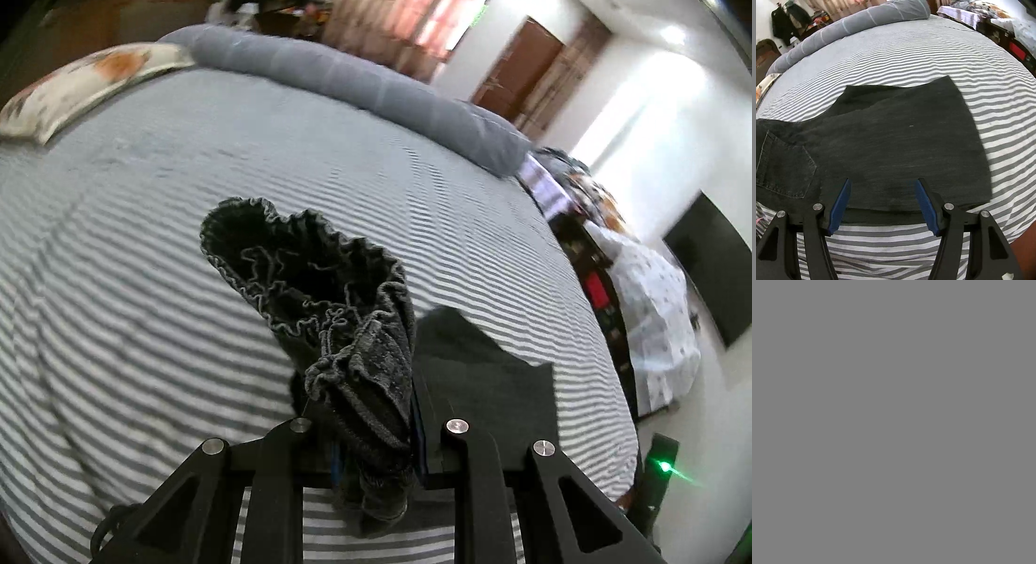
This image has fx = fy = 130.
Euclidean point 959,118–the grey-and-white striped bed at 905,54 ... 26.9 cm
the grey-and-white striped bed at 905,54 z distance from camera ... 33.8 cm
range point 821,95 to point 902,88 ... 22.5 cm
depth reading for point 959,118 ... 20.4 cm
range point 809,64 to point 796,134 ... 57.3 cm
estimated depth of point 796,134 ... 25.0 cm
measured depth of point 809,64 ... 54.5 cm
